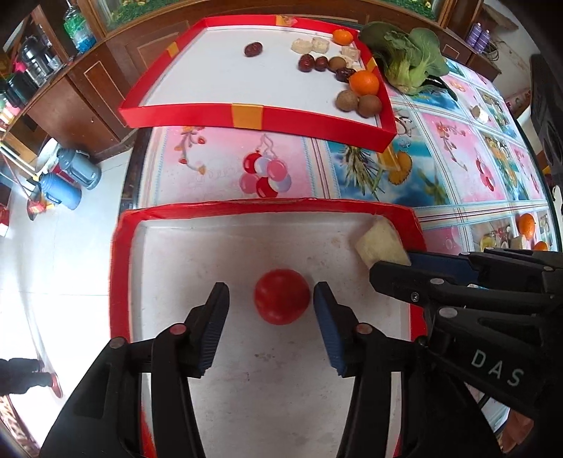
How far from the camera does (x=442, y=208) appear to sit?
6.26 inches

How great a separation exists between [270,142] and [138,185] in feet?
0.402

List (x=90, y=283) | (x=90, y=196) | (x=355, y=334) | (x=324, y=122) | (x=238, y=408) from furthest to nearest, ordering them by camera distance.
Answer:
(x=90, y=196)
(x=90, y=283)
(x=324, y=122)
(x=238, y=408)
(x=355, y=334)

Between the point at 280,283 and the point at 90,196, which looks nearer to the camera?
the point at 280,283

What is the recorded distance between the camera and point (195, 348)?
0.225 feet

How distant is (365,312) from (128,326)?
0.533 ft

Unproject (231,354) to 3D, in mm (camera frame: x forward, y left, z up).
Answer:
(124, 26, -81)

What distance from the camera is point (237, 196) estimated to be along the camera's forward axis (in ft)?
0.534

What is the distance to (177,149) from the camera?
17.1 cm

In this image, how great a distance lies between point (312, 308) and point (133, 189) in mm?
173

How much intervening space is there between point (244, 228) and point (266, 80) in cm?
17.0

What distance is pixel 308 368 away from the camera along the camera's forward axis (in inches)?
4.83

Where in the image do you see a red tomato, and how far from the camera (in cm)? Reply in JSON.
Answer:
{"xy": [282, 296], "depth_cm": 11.0}

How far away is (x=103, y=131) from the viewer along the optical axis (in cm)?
88.1

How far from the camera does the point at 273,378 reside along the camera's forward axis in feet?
0.395

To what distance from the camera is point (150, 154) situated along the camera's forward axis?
0.169 metres

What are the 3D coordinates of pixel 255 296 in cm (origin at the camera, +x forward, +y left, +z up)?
(11.5, 0.8, -3.6)
